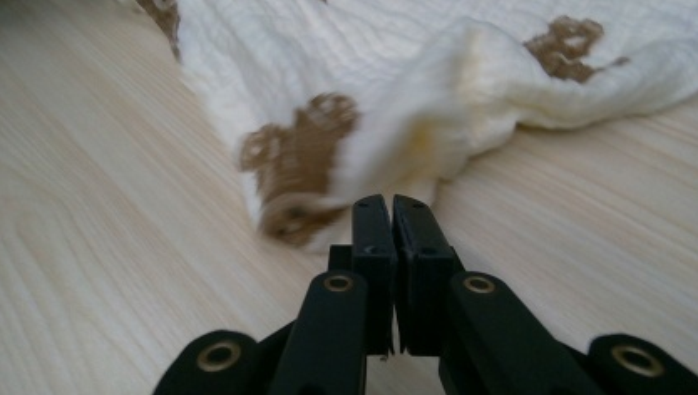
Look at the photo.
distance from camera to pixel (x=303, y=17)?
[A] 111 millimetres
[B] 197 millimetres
B
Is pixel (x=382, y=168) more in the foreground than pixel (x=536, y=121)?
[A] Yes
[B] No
A
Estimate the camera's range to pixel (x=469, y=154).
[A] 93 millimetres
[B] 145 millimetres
B
